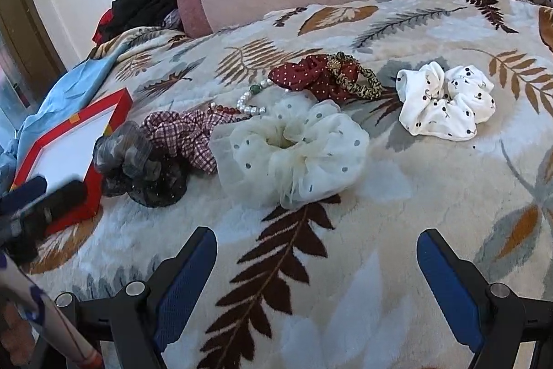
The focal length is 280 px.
The cream tulle scrunchie located at [293, 149] — how wide is it in reality, in centimeters? Roughly is fine. Format: JSON
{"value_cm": 10}
What's the spatial distance between the white dotted scrunchie located at [444, 100] and the leopard-print scrunchie located at [358, 79], in centimeters? Roughly is fine. Format: JSON
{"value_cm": 10}
